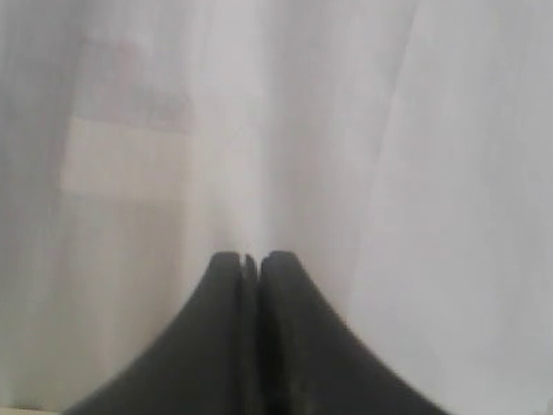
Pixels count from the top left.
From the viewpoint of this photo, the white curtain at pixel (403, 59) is 0.667 m away.
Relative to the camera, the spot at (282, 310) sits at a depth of 0.095 m.
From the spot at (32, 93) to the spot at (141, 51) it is 0.107 m.
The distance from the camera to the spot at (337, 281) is 0.688 m.
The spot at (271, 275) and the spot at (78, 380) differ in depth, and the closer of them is the spot at (271, 275).
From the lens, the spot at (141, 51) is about 0.622 m away.
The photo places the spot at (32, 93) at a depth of 0.613 m.
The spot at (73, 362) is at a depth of 0.666 m.
